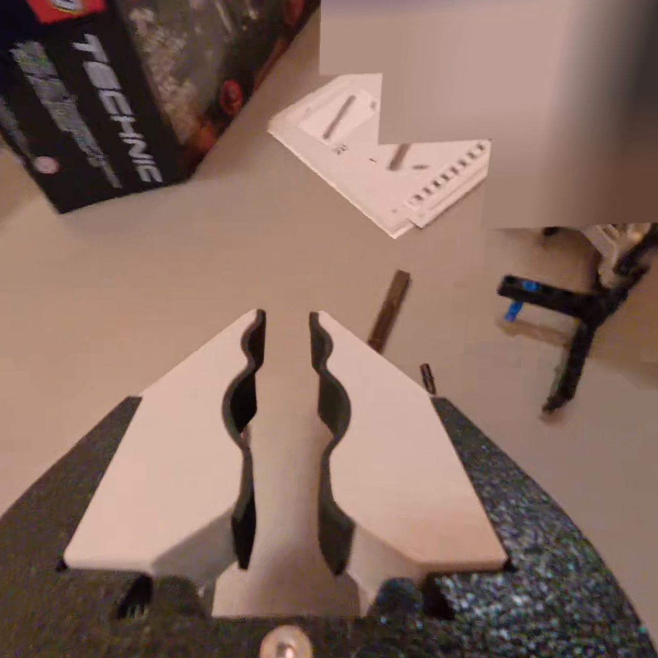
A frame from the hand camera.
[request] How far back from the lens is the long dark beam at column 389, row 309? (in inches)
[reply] 9.5 inches
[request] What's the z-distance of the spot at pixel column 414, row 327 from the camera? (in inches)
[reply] 9.5 inches
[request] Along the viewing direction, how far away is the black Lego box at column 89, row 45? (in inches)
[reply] 8.1 inches
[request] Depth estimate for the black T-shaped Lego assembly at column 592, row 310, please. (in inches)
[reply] 7.9 inches
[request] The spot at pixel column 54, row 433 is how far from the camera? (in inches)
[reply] 8.2 inches
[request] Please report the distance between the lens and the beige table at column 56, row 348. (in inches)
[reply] 9.1 inches
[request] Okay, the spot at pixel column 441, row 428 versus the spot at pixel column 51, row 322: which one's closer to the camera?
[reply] The spot at pixel column 441, row 428
